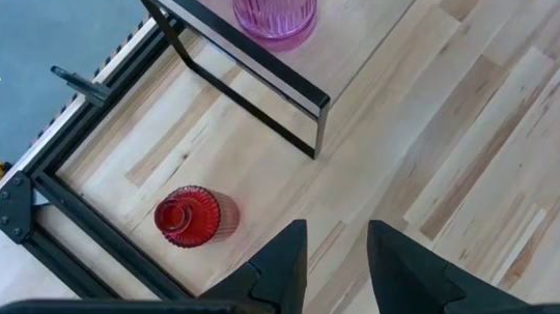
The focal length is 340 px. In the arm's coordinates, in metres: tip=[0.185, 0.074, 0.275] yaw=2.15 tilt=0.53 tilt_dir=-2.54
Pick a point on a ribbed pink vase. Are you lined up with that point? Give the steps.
Ribbed pink vase: pixel (275, 9)
Spot straight below the gripper: (325, 238)
Gap right in the picture ≈ -0.035 m
Gap up in the picture ≈ 0.149 m
Picture right, in the arm's axes = (cos(yaw), sin(yaw)) = (cos(2.15), sin(2.15)) = (-0.547, 0.837)
Picture up, in the arm's axes = (-sin(yaw), cos(yaw)) = (-0.837, -0.547)
Move = gap right × picture right + gap up × picture up = -0.035 × (-0.547, 0.837) + 0.149 × (-0.837, -0.547) = (-0.106, -0.111) m
Goal = tip + move = (0.185, 0.074) + (-0.106, -0.111) = (0.079, -0.037) m
Length of the move = √((-0.106)² + (-0.111)²) = 0.153 m
Lined up (within 0.02 m)? 0.153 ≥ 0.02, so no
